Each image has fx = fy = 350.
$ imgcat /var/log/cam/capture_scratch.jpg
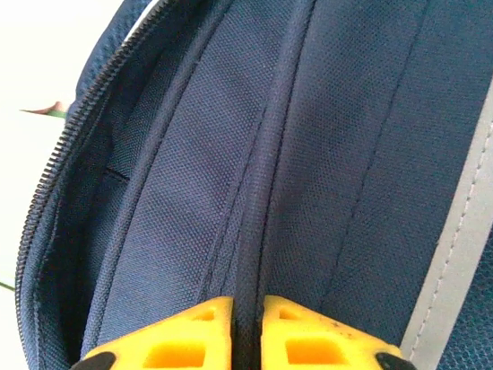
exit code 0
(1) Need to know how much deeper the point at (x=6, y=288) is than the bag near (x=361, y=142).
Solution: 188 mm.
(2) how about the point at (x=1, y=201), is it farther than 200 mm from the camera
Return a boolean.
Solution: True
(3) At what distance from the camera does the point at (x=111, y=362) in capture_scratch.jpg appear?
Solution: 61 mm.
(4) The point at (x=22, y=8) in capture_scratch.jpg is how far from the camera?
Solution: 258 mm.
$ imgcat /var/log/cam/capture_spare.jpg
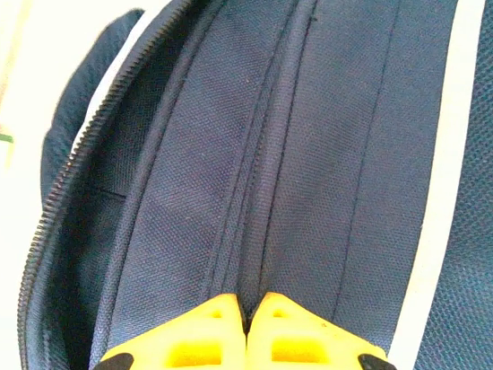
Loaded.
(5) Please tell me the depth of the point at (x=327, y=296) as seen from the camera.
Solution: 104 mm.
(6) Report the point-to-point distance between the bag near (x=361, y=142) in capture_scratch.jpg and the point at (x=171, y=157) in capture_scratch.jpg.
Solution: 55 mm.
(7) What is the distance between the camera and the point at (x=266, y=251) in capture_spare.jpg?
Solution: 98 mm.
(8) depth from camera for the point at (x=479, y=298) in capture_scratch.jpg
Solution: 99 mm.
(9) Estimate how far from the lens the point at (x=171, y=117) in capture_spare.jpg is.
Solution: 111 mm.
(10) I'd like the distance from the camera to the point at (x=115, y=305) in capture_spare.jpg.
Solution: 107 mm.
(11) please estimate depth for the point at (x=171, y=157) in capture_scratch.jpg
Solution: 104 mm.
